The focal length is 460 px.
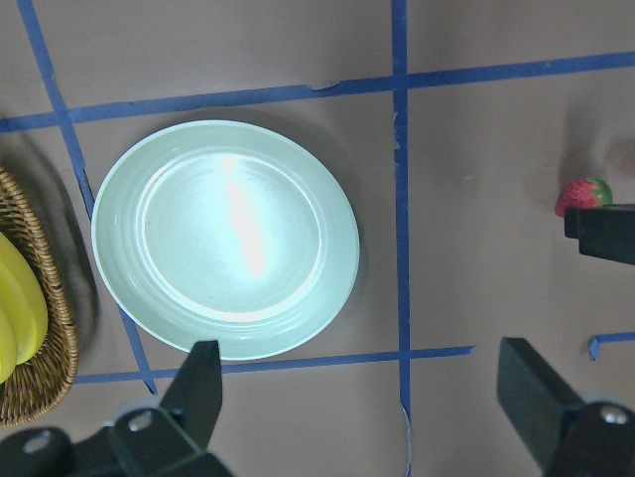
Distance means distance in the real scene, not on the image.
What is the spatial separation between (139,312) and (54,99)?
0.167 meters

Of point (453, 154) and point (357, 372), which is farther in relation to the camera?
point (357, 372)

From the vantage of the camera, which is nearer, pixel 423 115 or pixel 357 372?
pixel 423 115

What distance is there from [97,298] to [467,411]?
0.354 metres

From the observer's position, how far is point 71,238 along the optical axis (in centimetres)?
36.7

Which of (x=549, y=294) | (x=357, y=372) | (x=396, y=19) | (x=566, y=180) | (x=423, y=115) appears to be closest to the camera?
(x=396, y=19)

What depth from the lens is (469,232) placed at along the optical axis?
365 mm

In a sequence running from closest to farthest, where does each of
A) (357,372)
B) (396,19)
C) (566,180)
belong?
(396,19) → (566,180) → (357,372)

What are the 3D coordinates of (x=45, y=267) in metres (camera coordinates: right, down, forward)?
(-0.202, 0.022, 0.334)

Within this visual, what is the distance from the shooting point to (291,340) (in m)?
0.382

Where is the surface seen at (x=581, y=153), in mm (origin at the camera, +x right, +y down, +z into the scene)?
(188, -61, 339)

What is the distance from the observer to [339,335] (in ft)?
1.337

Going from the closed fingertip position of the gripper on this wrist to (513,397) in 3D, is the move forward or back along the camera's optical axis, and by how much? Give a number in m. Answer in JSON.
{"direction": "back", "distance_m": 0.026}

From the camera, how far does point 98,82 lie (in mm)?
316

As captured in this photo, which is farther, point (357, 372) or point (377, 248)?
point (357, 372)

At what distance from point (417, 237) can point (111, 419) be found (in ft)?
1.126

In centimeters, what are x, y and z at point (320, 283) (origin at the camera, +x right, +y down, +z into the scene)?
(-0.3, 3.7, 37.1)

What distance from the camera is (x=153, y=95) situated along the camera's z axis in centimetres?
31.9

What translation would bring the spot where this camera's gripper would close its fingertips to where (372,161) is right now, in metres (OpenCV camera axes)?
(0.023, -0.094, 0.181)

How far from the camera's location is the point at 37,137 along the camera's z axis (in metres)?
0.332

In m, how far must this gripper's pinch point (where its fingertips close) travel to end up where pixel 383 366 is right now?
0.279

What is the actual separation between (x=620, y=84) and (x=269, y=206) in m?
0.260

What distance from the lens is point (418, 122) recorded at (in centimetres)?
32.8

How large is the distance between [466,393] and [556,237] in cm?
17.0

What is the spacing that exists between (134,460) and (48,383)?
15.02 inches

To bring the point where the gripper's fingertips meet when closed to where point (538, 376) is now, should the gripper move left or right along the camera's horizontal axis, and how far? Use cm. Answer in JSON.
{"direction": "right", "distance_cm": 4.3}

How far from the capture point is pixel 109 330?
0.405 metres
